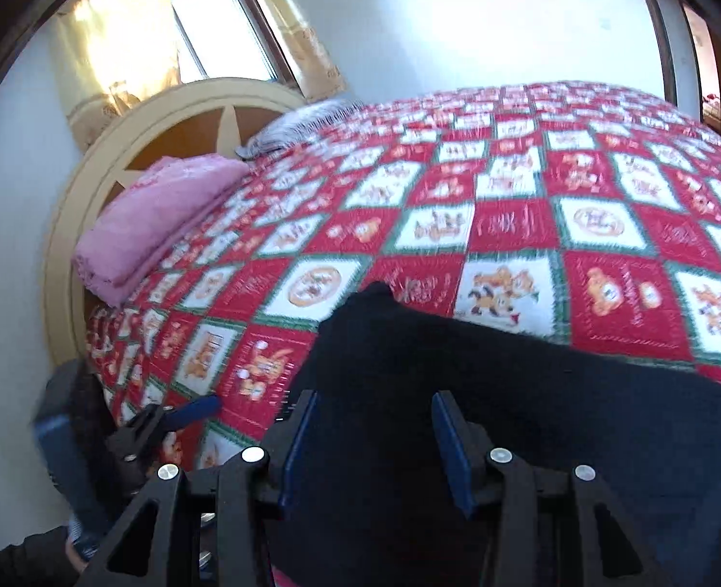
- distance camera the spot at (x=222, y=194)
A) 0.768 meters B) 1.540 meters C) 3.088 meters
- A
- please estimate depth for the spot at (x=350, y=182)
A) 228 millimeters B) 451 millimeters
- B
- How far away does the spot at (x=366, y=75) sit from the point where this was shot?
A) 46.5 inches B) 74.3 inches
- B
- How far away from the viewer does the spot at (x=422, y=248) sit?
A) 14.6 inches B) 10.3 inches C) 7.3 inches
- B
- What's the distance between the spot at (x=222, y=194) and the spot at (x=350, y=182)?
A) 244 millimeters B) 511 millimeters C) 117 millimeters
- B
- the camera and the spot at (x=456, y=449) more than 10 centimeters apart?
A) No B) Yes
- A
